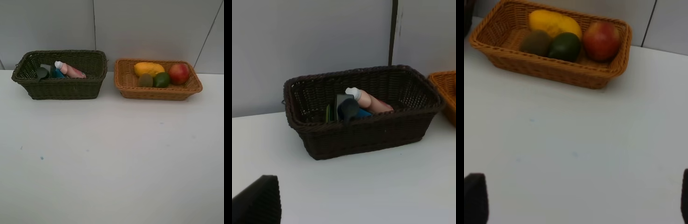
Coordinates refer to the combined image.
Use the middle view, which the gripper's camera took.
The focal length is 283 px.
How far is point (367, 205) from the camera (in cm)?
47.4
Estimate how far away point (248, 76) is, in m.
0.67
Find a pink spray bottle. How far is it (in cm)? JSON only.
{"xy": [371, 100], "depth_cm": 60.4}
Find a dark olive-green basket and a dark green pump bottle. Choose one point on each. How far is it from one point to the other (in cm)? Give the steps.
Dark olive-green basket: at (363, 136), depth ≈ 54.1 cm
Dark green pump bottle: at (347, 108), depth ≈ 50.0 cm
Offset across the image ≈ 6.0 cm
Depth offset = 54.1 - 50.0 = 4.1 cm
Straight-line distance = sqrt(offset across the image^2 + depth offset^2) = sqrt(6.0^2 + 4.1^2) = 7.3 cm
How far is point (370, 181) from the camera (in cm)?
51.4
